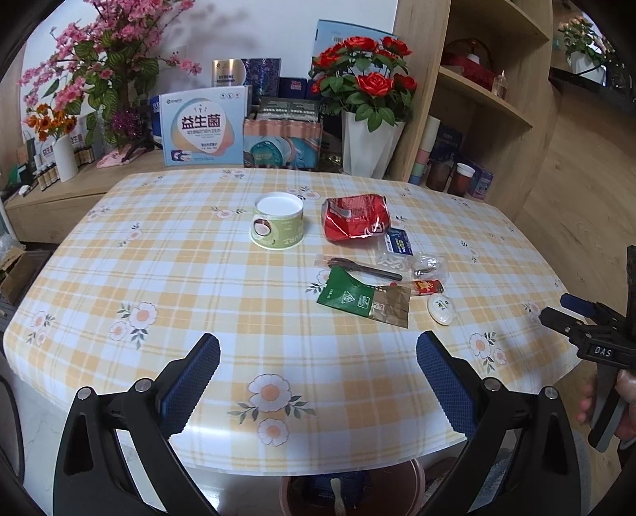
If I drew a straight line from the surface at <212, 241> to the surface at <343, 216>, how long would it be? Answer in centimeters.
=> about 20.0cm
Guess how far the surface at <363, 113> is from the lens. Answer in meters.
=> about 0.463m
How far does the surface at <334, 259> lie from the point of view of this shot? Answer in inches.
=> about 13.5in
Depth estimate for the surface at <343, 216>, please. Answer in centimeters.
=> about 36.4cm
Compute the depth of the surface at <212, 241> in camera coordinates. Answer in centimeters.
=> about 34.2cm
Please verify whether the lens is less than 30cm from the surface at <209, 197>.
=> nope
